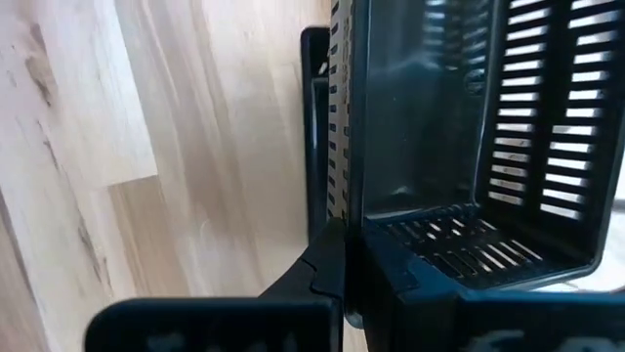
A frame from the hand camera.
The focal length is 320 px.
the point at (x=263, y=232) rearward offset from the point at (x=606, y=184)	8 centimeters
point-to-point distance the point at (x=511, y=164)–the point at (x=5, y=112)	31 centimeters
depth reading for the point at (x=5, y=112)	19 centimeters
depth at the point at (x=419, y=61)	20 centimeters
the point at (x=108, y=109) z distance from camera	20 centimeters
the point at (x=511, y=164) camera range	20 centimeters
